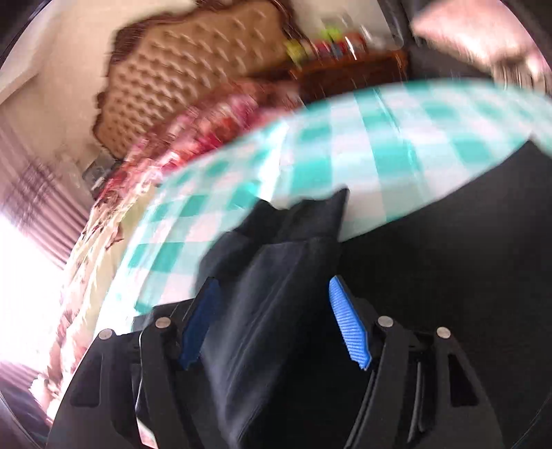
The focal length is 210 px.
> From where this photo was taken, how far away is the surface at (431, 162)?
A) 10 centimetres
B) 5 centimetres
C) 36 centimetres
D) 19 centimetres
D)
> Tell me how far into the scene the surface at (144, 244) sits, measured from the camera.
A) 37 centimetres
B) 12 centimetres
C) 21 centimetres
A)
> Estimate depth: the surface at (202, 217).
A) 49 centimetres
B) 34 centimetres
B)
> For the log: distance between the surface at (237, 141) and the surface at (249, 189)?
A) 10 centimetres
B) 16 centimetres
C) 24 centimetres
C)
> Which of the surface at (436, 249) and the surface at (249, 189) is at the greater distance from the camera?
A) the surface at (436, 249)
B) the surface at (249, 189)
B)
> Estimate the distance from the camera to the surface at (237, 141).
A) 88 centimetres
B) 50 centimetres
B)
